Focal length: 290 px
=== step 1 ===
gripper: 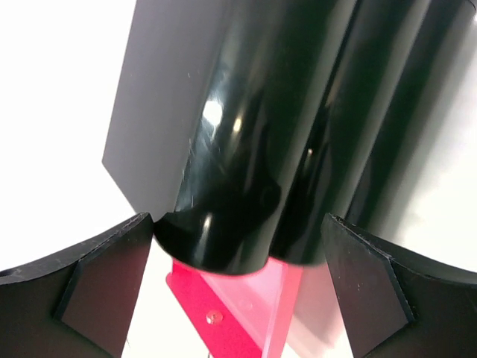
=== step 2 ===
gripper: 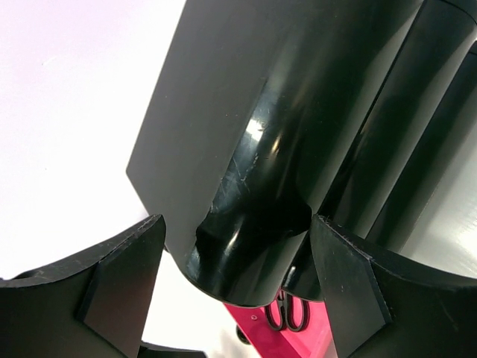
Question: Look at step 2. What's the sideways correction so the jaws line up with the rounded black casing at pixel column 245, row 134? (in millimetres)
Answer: Right 4 millimeters

